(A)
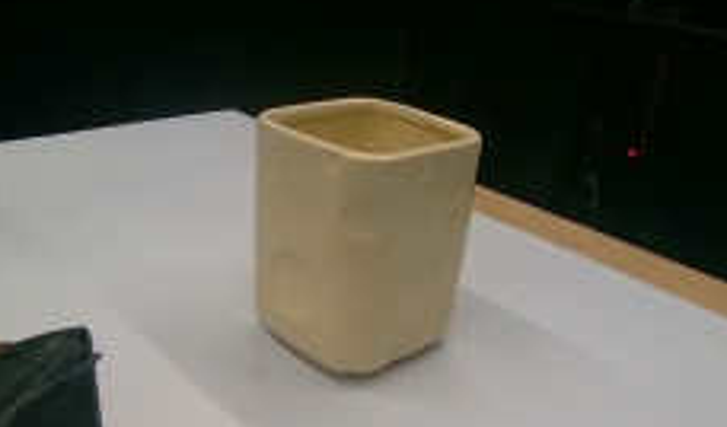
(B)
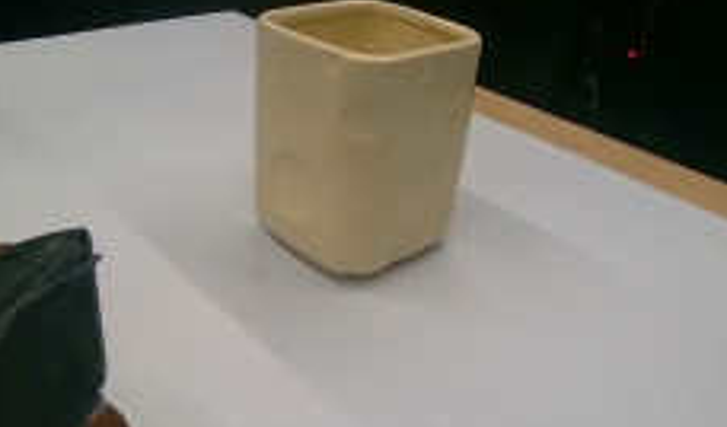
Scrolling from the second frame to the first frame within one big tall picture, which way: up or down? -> up
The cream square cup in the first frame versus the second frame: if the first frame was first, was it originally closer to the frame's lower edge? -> yes
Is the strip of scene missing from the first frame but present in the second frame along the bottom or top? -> bottom
